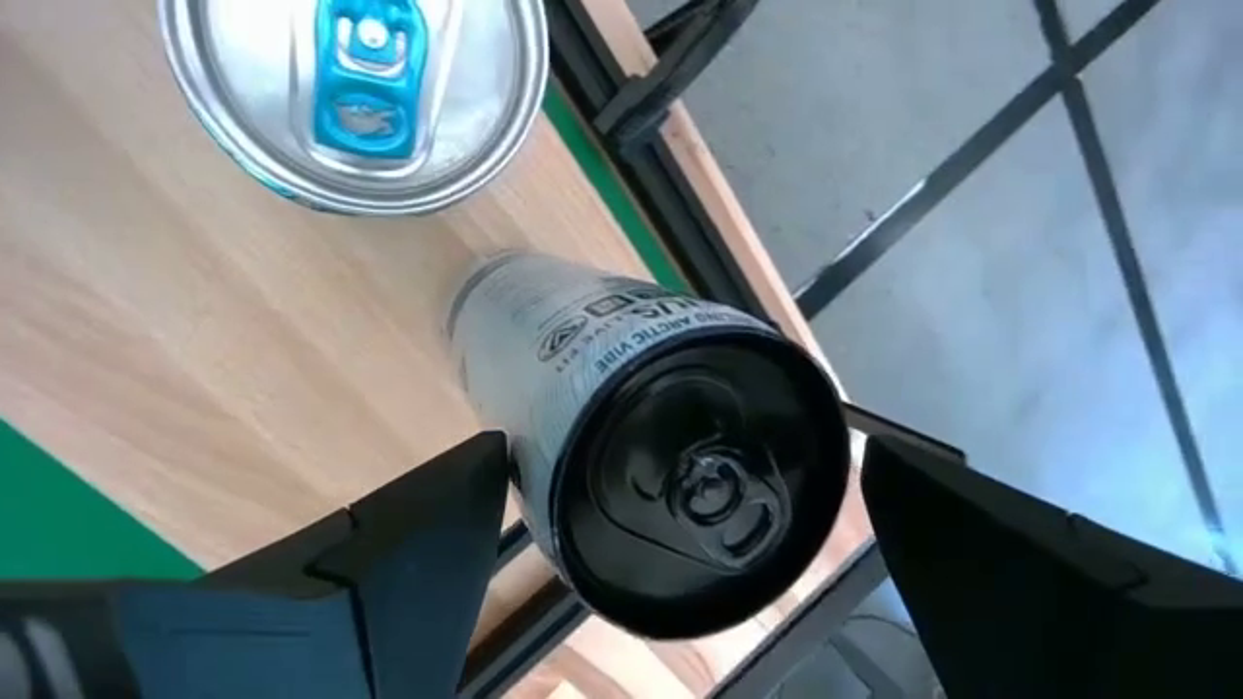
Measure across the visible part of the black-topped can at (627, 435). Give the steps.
Actual size: about 5.1 cm
Edge pixels: (518, 484), (807, 355)
Size in pixels = sqrt((807 - 518)^2 + (484 - 355)^2) = 316 px
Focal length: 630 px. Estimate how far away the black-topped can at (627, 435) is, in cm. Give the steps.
Depth = focal length * actual size / size in pixels = 630 * 5.1 / 316 = 10.2 cm
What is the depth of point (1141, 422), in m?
1.82
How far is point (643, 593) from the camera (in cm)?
10.2
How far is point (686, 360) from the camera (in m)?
0.10
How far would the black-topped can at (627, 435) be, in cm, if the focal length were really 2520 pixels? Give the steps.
Depth = focal length * actual size / size in pixels = 2520 * 5.1 / 316 = 40.7 cm
